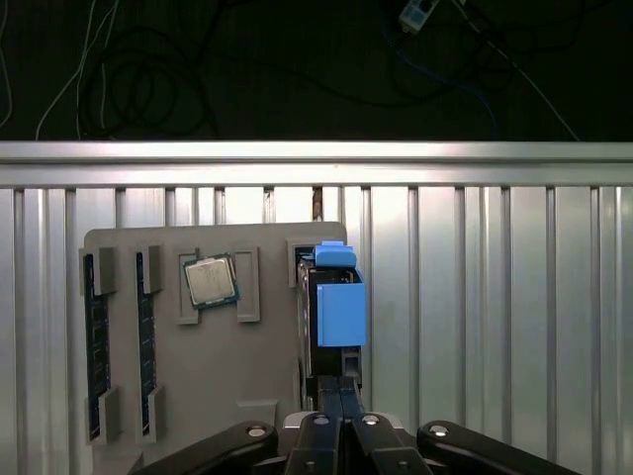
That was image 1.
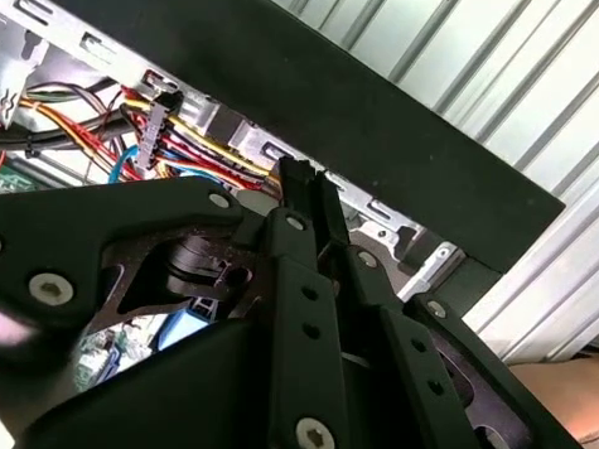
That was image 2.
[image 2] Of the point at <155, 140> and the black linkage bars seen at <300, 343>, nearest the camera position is the black linkage bars seen at <300, 343>.
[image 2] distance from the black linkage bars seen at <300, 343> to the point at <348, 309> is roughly 3.5 cm
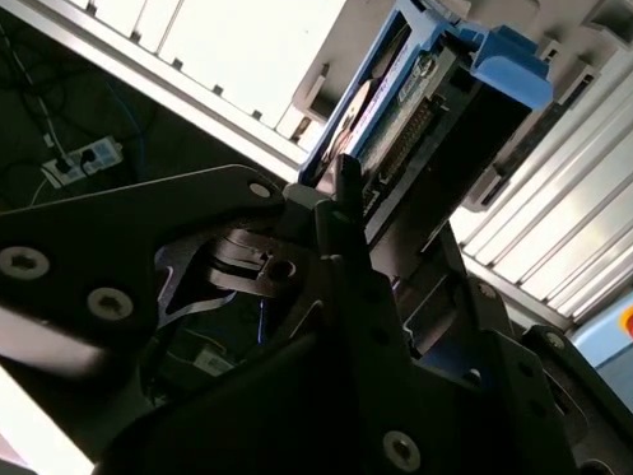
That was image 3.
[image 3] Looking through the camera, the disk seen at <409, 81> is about 14.7 cm away.
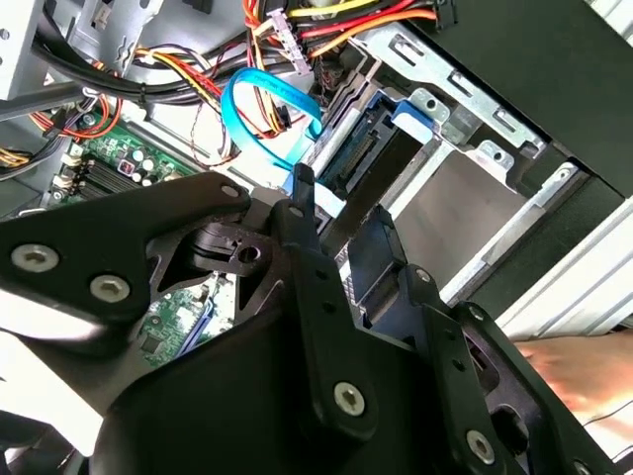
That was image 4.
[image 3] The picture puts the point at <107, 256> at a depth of 7.9 cm.
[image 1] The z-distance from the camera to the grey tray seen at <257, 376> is 31.0 cm.
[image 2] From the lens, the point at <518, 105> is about 35.7 cm away.
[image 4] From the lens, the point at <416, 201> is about 30.6 cm away.
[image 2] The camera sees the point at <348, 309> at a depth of 11.3 cm.
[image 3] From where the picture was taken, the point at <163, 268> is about 9.4 cm away.
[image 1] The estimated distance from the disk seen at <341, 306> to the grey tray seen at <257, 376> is 17.7 cm.
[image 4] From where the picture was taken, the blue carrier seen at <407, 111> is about 14.7 cm away.
